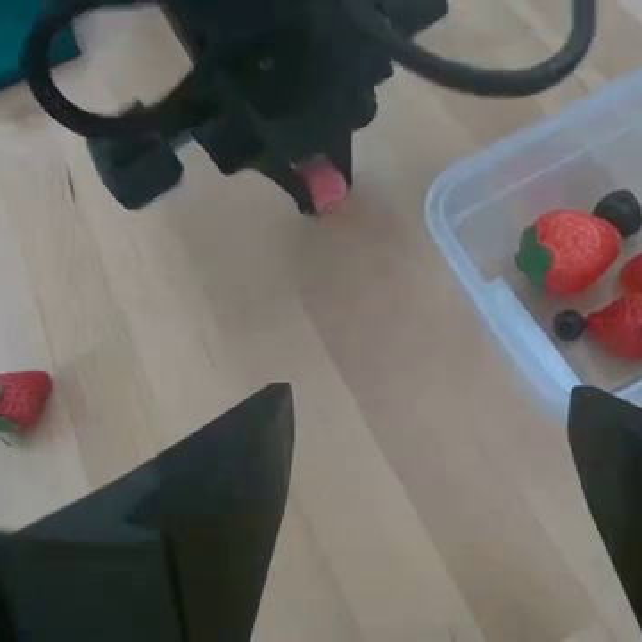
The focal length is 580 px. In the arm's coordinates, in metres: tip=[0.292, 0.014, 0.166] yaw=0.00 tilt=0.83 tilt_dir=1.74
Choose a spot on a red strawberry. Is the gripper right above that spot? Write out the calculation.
Red strawberry: at (6, 400)
Where the gripper would land: (479, 528)
Gap right in the picture ≈ -0.244 m
Gap up in the picture ≈ 0.063 m
Picture right, in the arm's axes = (cos(yaw), sin(yaw)) = (cos(0.00), sin(0.00)) = (1.000, 0.000)
Picture up, in the arm's axes = (-sin(yaw), cos(yaw)) = (0.000, 1.000)
Move = gap right · picture right + gap up · picture up = -0.244 · (1.000, 0.000) + 0.063 · (0.000, 1.000) = (-0.244, 0.063) m
New position = tip + move = (0.292, 0.014) + (-0.244, 0.063) = (0.048, 0.077) m
Distance to move = √((-0.244)² + 0.063²) = 0.252 m
Lined up (within 0.02 m)? 0.252 ≥ 0.02, so no
